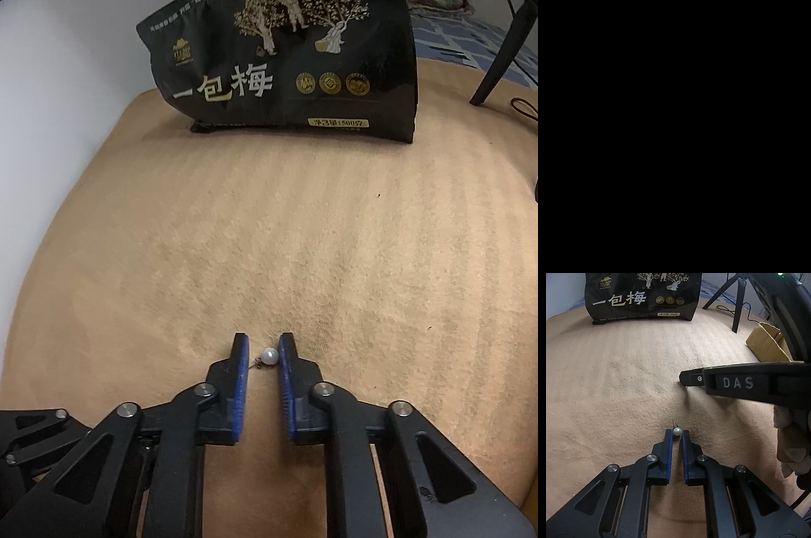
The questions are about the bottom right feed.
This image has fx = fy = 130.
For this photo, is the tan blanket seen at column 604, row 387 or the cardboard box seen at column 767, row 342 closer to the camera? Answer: The tan blanket is nearer.
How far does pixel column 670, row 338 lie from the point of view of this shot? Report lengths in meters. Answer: Depth: 0.188 m.
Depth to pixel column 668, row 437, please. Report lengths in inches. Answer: Roughly 4.2 in.
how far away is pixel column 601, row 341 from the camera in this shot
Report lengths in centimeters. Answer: It's roughly 16.4 cm from the lens.
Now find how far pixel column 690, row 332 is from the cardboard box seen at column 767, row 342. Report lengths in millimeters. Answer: I get 150 mm.
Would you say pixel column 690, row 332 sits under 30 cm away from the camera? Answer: yes
